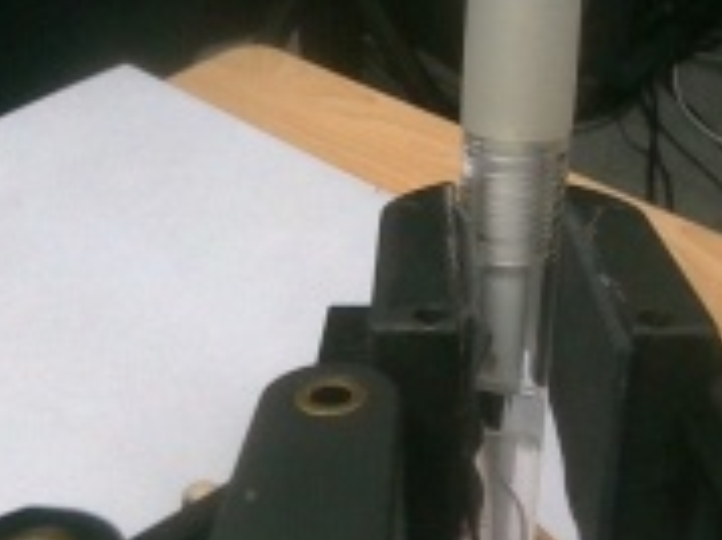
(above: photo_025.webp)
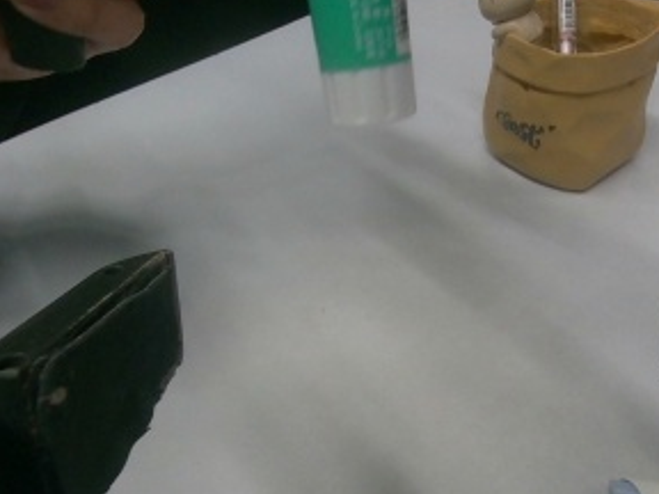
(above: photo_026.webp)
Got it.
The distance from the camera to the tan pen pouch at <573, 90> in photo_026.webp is 21.4 cm.
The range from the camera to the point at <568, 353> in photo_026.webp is 18.8 cm.
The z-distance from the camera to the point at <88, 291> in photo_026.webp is 7.4 cm.
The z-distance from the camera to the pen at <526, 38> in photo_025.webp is 8.8 cm.
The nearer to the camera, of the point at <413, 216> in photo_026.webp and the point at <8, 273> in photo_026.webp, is the point at <413, 216> in photo_026.webp.
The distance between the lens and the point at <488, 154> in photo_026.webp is 29.5 cm.
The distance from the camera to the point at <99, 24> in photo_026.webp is 17.4 cm.
